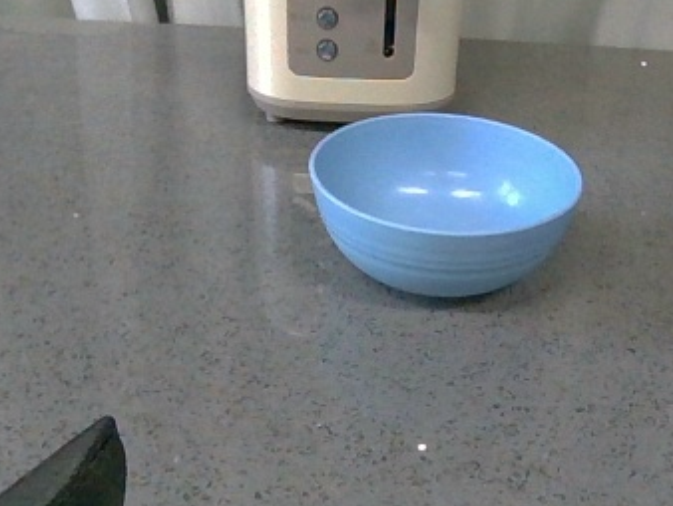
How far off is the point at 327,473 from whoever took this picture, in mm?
approx. 291 millimeters
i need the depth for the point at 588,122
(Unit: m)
approx. 0.607 meters
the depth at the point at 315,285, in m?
approx. 0.401 meters
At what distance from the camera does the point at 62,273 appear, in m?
approx. 0.408 meters
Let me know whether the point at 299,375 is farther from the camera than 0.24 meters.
yes
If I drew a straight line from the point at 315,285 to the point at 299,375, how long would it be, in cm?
approx. 7.0 centimeters
